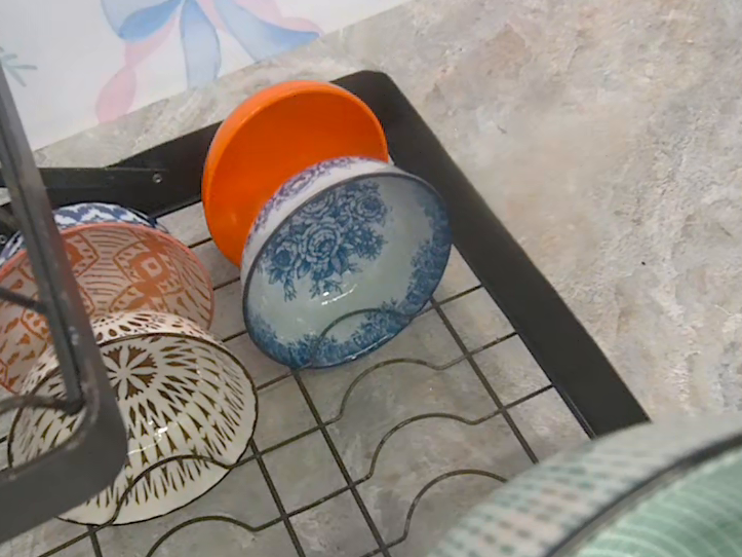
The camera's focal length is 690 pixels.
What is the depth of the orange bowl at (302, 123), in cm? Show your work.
Physical size ~ 10.2 cm
Opposite edges: (204, 207), (360, 99)
Apparent size = sqrt((360 - 204)**2 + (207 - 99)**2) = 190 px
Distance from the camera = focal length * physical size / apparent size = 690 * 10.2 / 190 = 37.0 cm
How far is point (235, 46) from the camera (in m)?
0.54
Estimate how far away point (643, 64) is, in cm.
52.8
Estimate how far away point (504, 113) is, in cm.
50.9
